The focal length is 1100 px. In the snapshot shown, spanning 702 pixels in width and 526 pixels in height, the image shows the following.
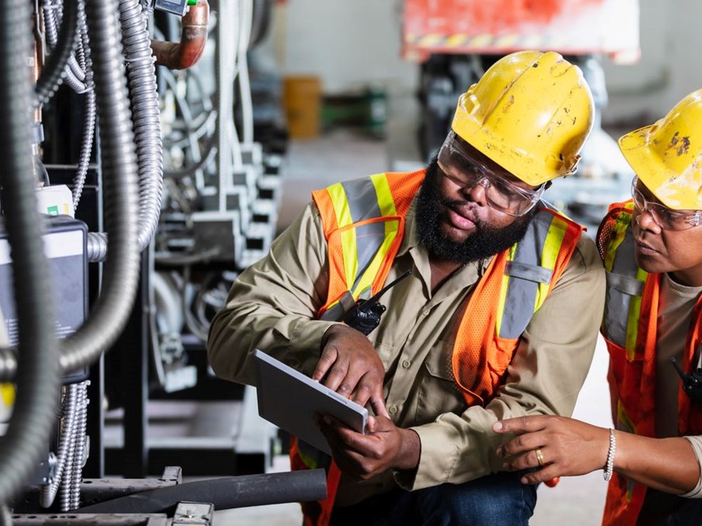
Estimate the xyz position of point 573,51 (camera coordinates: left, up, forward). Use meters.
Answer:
(-1.41, 1.35, 6.97)

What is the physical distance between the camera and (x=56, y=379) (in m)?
1.13

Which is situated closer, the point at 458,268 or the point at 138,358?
the point at 458,268

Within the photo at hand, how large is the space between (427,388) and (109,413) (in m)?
2.26

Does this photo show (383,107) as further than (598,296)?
Yes

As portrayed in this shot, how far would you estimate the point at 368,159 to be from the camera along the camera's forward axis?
10.1m

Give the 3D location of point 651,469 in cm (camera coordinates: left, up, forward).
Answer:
(-61, -42, 224)

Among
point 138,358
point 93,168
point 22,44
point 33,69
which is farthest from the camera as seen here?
point 138,358

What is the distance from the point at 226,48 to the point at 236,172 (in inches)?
76.8

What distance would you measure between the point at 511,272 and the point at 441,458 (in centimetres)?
47

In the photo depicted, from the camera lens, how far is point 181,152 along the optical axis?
5.84 m

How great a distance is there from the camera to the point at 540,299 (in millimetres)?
2461

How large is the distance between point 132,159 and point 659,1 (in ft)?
36.9

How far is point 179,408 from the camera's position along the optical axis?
479 cm

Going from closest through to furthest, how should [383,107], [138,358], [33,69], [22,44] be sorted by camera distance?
[22,44] → [33,69] → [138,358] → [383,107]

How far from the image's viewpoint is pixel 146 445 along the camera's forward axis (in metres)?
3.58

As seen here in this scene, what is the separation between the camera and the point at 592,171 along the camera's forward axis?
735 centimetres

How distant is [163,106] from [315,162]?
5061mm

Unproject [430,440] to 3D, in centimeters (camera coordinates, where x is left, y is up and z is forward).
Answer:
(-16, -37, 228)

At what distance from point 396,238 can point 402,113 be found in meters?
8.27

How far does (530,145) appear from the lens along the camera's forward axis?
249 centimetres

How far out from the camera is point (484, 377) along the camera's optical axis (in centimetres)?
247

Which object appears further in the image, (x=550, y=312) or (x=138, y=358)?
(x=138, y=358)
